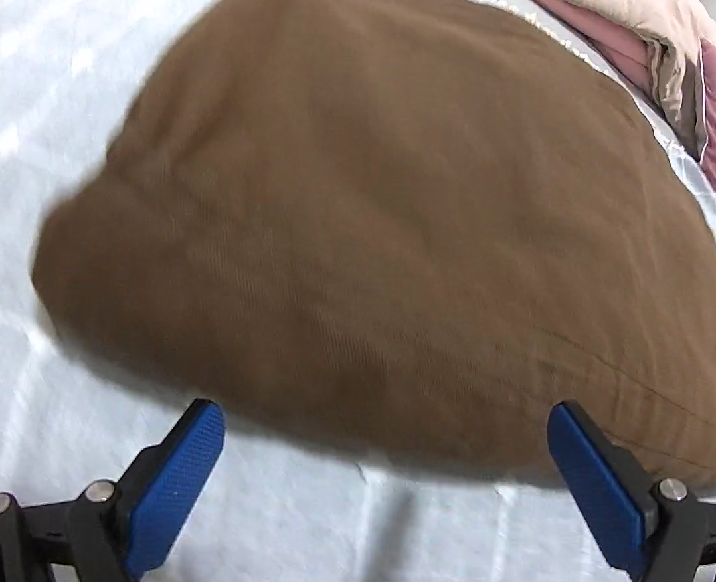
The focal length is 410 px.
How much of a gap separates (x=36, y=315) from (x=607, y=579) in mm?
283

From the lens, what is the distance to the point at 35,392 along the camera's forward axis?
0.324 feet

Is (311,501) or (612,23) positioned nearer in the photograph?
(311,501)

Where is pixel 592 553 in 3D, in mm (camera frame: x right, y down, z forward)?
(114, 131, 149)

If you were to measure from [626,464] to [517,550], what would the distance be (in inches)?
4.12

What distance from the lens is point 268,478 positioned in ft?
0.43

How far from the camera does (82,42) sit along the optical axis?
0.536 ft

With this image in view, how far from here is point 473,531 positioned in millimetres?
142

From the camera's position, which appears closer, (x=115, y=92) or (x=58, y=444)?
(x=58, y=444)

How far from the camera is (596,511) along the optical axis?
69mm

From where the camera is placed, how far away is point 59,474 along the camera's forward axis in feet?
0.29

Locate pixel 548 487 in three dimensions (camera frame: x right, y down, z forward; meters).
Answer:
(0.087, 0.091, 0.160)

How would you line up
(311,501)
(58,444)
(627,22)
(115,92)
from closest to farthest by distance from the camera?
(58,444) < (311,501) < (115,92) < (627,22)

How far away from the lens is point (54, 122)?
14.4 centimetres

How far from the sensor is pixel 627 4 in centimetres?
51.1

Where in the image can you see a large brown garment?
[400, 233]

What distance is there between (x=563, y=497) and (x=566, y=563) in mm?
33

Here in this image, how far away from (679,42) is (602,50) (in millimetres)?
181
